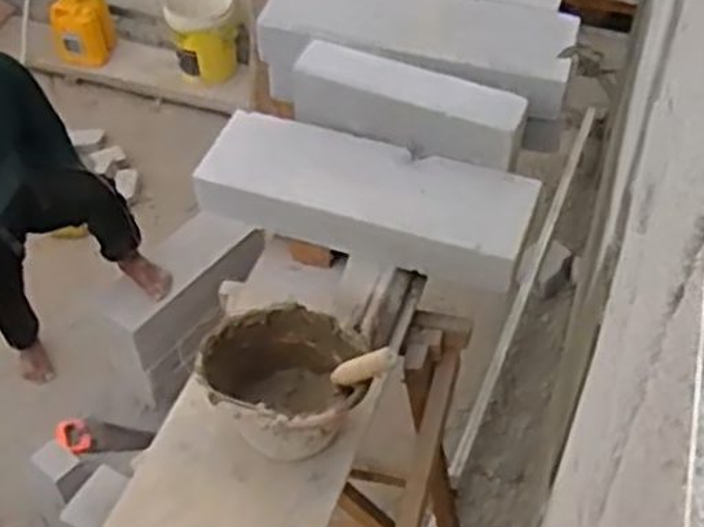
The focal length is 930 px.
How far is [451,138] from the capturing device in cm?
172.5

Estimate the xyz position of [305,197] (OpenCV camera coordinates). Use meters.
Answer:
(-0.084, -0.121, 1.696)

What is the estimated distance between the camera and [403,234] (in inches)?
66.30

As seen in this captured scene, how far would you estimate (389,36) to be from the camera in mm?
1905

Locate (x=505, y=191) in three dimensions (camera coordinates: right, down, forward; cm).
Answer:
(27.7, -12.9, 167.3)

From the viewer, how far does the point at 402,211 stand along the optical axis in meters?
1.695

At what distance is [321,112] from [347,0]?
0.283m

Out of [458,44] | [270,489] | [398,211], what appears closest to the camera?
[270,489]

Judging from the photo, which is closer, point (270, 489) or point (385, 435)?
point (270, 489)

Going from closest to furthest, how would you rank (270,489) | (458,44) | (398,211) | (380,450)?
1. (270,489)
2. (398,211)
3. (458,44)
4. (380,450)

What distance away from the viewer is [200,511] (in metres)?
1.491

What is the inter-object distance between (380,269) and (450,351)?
236 millimetres

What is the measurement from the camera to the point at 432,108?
5.677 feet

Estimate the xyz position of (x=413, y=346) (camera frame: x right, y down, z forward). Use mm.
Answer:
(117, 157, 1776)

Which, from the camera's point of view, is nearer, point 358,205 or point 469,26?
point 358,205

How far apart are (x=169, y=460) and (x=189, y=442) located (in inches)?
1.61

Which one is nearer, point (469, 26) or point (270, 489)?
point (270, 489)

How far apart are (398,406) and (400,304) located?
76.3 centimetres

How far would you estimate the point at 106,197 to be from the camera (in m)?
2.826

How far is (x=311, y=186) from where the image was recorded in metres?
1.719

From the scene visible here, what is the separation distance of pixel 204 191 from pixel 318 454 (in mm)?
568

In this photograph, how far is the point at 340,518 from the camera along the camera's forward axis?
2762 mm

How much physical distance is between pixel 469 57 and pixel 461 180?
30.5cm
